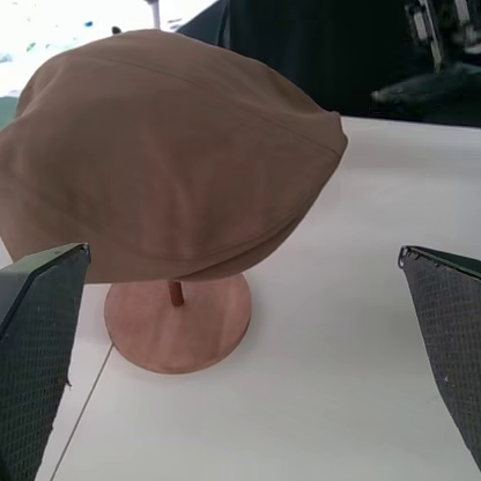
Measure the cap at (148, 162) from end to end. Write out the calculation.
Real size ≈ 17.2 cm
Opposite edges: (11, 122), (307, 210)
Size in pixels = √((307 − 11)² + (210 − 122)²) = 309 px
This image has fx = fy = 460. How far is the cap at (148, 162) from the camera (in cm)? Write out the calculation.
Depth = focal length × real size ÷ size in pixels = 460 × 17.2 ÷ 309 = 25.6 cm
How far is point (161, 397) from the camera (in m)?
0.371
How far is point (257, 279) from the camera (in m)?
0.455
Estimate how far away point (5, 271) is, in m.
0.080
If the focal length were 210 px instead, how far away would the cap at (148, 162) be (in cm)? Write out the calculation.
Depth = focal length × real size ÷ size in pixels = 210 × 17.2 ÷ 309 = 11.7 cm
